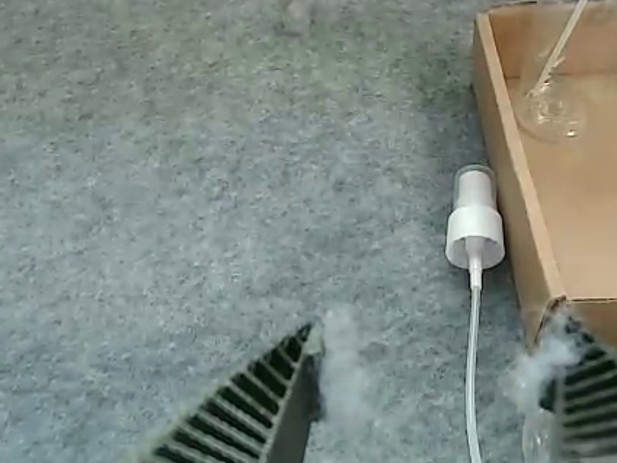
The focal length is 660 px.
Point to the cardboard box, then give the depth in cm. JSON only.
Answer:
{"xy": [504, 137], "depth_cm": 25.2}

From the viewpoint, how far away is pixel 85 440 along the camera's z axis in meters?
0.239

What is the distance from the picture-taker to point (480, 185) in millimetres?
266

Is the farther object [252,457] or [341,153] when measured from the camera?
[341,153]

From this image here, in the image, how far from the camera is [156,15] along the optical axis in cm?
37.3

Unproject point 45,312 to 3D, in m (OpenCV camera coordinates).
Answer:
(-0.105, 0.032, 0.271)

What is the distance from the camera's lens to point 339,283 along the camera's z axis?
26.6 cm

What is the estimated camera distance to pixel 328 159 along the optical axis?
30.3 cm

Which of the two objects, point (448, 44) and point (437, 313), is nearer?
point (437, 313)

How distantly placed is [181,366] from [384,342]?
0.255 feet

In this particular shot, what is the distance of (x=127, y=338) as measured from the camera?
0.261m

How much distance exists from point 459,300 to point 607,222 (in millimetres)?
73

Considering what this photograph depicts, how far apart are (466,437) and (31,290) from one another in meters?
0.183

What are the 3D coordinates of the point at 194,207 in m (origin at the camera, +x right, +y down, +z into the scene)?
(-0.050, -0.011, 0.294)

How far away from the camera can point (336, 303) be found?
0.260 metres

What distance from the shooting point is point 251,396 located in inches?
4.39

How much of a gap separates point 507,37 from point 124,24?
0.207 metres

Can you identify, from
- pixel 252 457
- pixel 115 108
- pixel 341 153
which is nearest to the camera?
pixel 252 457
